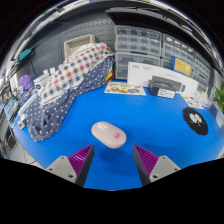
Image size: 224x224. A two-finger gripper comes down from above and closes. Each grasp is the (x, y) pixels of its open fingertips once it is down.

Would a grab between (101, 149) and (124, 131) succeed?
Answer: Yes

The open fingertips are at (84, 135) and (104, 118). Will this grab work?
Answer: No

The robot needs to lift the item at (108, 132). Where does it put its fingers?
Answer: [[104, 153], [128, 133]]

